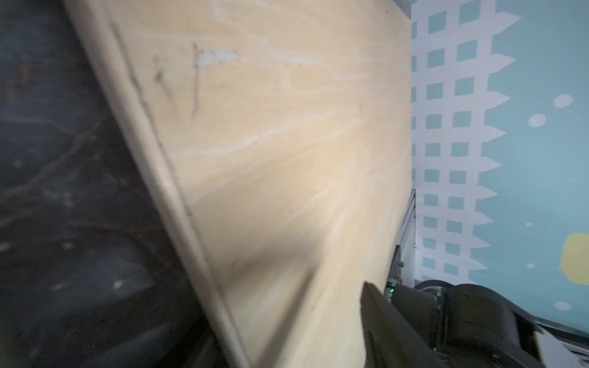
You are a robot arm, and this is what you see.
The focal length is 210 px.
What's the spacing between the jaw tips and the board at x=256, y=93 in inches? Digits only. 3.2
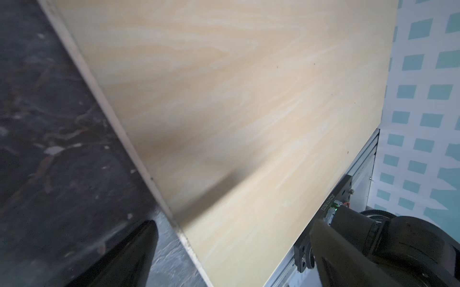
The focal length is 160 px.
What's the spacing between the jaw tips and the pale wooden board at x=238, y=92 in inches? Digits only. 3.2
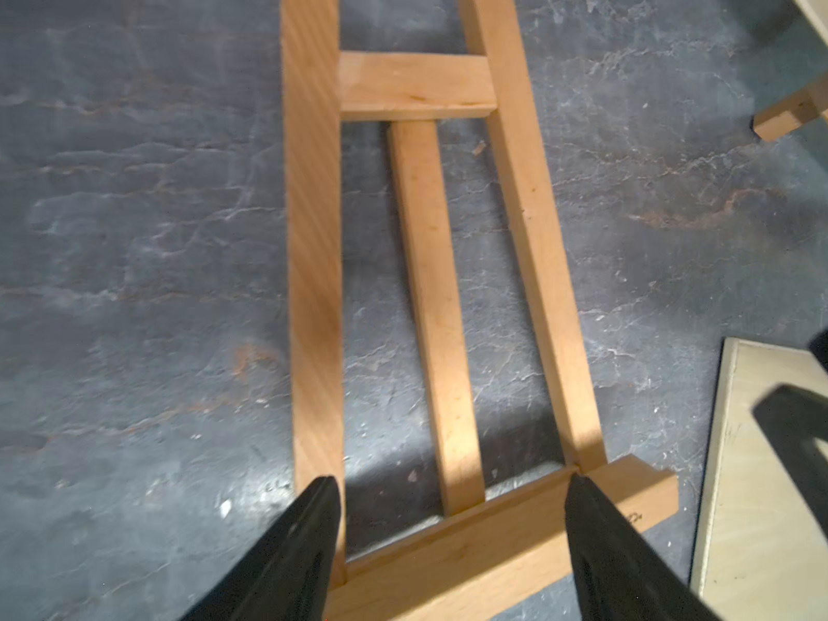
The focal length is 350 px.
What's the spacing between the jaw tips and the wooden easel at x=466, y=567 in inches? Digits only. 2.6
